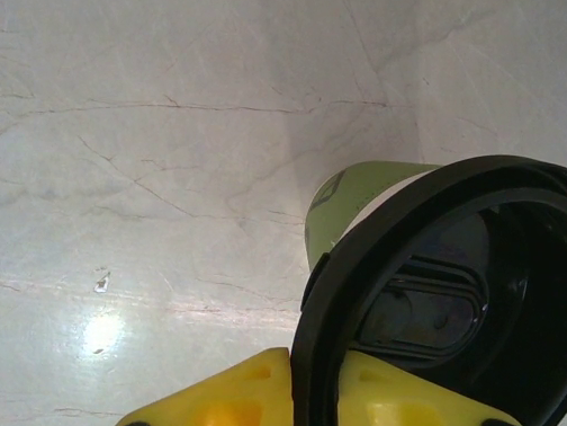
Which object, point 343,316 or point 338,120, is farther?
point 338,120

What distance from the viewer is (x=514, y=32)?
20.8cm

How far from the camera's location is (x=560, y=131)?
0.22 metres

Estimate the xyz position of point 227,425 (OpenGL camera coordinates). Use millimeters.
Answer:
(-9, -35, -73)

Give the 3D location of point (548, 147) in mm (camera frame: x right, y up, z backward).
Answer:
(139, 35, -223)

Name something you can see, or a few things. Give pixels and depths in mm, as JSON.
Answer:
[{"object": "black lid", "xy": [493, 263], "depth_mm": 126}]

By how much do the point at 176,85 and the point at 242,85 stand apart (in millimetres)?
29

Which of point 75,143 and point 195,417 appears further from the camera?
point 75,143

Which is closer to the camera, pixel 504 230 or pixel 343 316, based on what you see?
pixel 343 316

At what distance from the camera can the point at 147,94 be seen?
19.9 centimetres

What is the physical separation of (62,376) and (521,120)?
264mm

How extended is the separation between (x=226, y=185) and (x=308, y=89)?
0.06 meters

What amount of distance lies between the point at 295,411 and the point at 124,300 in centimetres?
15.4

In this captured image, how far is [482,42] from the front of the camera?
0.21 metres

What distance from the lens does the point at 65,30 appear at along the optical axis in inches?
7.47

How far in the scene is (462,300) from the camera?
0.13 meters

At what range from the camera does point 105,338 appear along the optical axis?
0.730ft

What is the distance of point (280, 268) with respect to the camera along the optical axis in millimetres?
223
